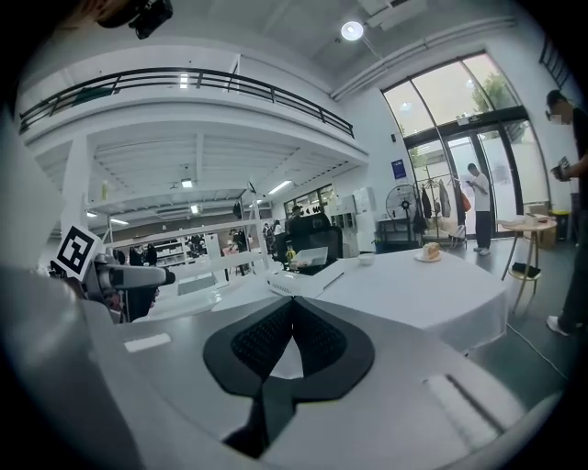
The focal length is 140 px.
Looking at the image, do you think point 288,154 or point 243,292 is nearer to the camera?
point 243,292

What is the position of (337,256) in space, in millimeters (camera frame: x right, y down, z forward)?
(345, 214, 1084)

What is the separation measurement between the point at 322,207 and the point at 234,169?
9.888 ft

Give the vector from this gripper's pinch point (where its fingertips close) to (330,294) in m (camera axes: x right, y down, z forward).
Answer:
(0.143, 0.194, 0.391)

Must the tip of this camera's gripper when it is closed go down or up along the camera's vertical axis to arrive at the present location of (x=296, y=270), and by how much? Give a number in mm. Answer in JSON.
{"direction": "down", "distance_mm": 134}

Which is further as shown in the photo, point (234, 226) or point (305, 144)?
point (305, 144)

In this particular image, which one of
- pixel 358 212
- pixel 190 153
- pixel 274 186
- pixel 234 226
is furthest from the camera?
pixel 274 186

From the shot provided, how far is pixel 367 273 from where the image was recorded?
23.76 inches

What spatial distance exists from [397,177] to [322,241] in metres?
3.035

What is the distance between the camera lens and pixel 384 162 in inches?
114.48

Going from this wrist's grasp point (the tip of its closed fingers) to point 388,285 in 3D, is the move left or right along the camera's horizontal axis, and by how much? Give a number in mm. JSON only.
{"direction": "right", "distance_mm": 361}

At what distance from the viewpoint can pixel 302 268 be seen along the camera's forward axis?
24.11 inches

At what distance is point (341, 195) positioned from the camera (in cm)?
405.6

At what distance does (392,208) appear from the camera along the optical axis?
290.5cm

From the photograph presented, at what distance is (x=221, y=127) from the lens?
131.7 cm

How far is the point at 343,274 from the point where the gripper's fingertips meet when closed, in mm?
628

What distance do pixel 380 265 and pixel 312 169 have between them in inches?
150.37

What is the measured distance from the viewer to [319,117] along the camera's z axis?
252.4 cm

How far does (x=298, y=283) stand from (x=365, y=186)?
3742 mm

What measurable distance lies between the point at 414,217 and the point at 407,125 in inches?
89.48

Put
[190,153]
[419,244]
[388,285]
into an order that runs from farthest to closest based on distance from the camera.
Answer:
[419,244] → [190,153] → [388,285]

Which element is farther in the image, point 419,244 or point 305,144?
point 419,244

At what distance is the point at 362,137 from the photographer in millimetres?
3187

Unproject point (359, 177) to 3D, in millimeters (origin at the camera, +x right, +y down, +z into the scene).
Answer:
(1786, -1450, 3502)

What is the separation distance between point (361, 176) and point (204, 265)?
3.972m

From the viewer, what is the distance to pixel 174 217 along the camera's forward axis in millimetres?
4253

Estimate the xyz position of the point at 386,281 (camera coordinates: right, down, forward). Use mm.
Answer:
(367, 206, 482)
